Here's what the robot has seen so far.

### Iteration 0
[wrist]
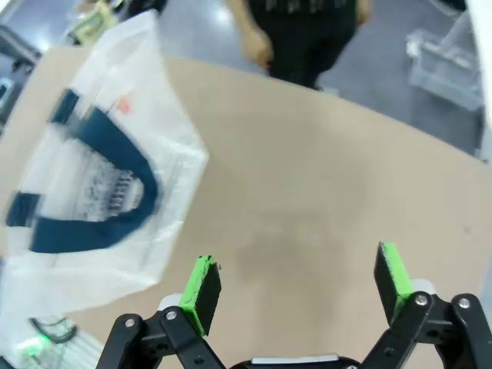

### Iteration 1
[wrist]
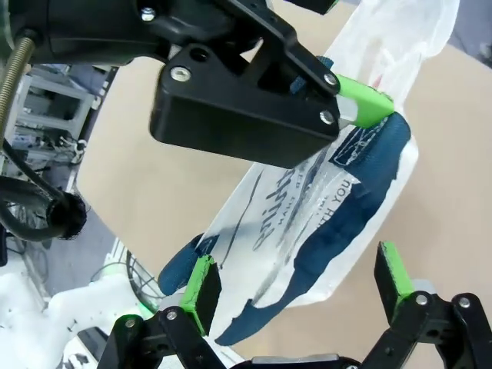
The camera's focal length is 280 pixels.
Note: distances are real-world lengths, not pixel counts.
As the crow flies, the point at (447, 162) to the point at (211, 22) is 16.0 inches.
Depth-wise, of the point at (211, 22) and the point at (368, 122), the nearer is the point at (211, 22).
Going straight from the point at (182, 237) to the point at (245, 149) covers 14.5 inches.
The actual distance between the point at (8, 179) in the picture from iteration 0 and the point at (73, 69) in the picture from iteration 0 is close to 11.0 inches.
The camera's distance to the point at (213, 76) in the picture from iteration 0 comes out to 19.8 inches.
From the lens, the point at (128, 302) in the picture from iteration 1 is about 28.5 inches away.
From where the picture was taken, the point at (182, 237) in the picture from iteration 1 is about 17.5 inches away.
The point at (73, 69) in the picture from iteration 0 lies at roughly 19.3 inches from the camera.
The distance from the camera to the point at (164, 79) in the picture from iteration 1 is 3.1 inches.
